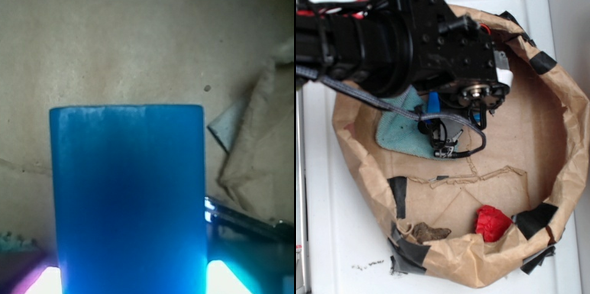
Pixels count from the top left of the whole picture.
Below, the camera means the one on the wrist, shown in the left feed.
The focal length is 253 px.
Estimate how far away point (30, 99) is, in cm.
6.0
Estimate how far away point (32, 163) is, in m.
0.06
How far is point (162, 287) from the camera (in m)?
0.05
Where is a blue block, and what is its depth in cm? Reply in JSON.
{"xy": [128, 236], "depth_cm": 4.9}
